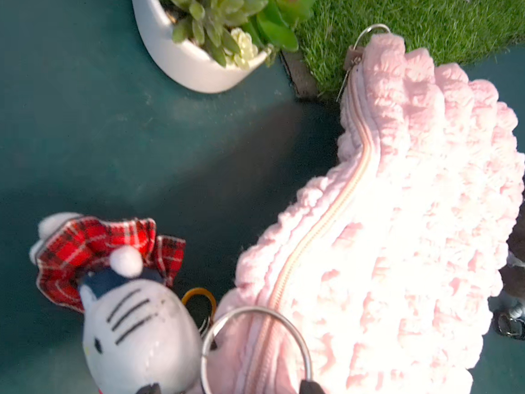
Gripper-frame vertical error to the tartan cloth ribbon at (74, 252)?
up: 2.1 cm
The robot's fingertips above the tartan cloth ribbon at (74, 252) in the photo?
no
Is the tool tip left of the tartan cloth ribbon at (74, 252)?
no
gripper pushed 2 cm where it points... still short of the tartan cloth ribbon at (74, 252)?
yes
